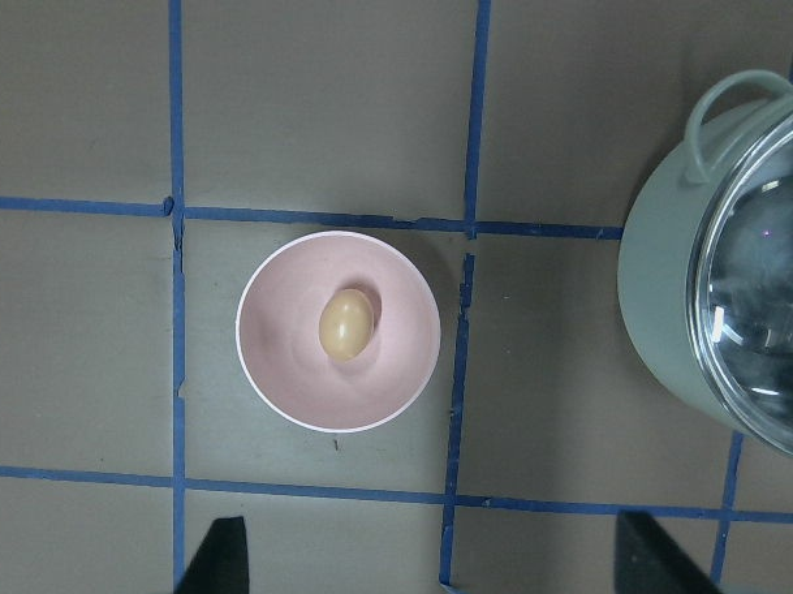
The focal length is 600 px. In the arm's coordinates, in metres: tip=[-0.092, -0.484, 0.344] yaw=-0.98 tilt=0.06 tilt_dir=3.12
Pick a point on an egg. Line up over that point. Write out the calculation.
Egg: pixel (347, 325)
Spot straight below the gripper: (410, 323)
Error right in the image ≈ -0.050 m
Error up in the image ≈ 0.001 m
Image right, in the arm's axes = (cos(yaw), sin(yaw)) = (cos(-0.98), sin(-0.98)) = (0.557, -0.830)
Image up, in the arm's axes = (-sin(yaw), cos(yaw)) = (0.830, 0.557)
Move = error right × image right + error up × image up = -0.050 × (0.557, -0.830) + 0.001 × (0.830, 0.557) = (-0.027, 0.042) m
Target = tip + move = (-0.092, -0.484) + (-0.027, 0.042) = (-0.119, -0.442) m
Distance to move = √((-0.027)² + 0.042²) = 0.050 m
Lined up before the move (within 0.02 m)? 0.050 ≥ 0.02, so no
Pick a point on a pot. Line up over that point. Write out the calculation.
Pot: pixel (663, 300)
Spot straight below the gripper: (410, 323)
Error right in the image ≈ 0.165 m
Error up in the image ≈ 0.028 m
Image right, in the arm's axes = (cos(yaw), sin(yaw)) = (cos(-0.98), sin(-0.98)) = (0.557, -0.830)
Image up, in the arm's axes = (-sin(yaw), cos(yaw)) = (0.830, 0.557)
Move = error right × image right + error up × image up = 0.165 × (0.557, -0.830) + 0.028 × (0.830, 0.557) = (0.115, -0.121) m
Target = tip + move = (-0.092, -0.484) + (0.115, -0.121) = (0.023, -0.605) m
Distance to move = √(0.115² + (-0.121)²) = 0.167 m
Lined up before the move (within 0.02 m)? 0.167 ≥ 0.02, so no
